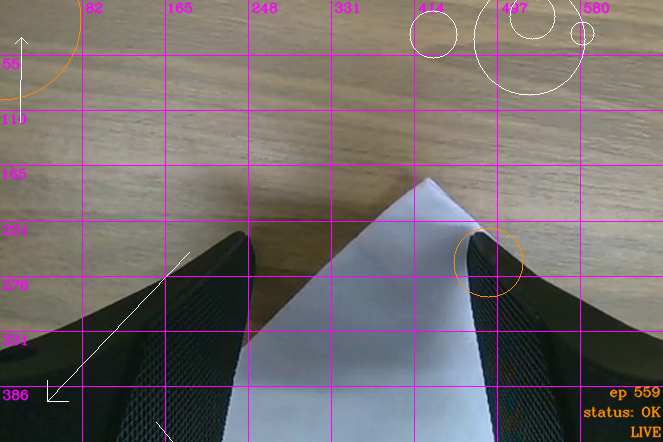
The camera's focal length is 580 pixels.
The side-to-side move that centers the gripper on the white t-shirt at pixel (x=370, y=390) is 0.003m to the right.
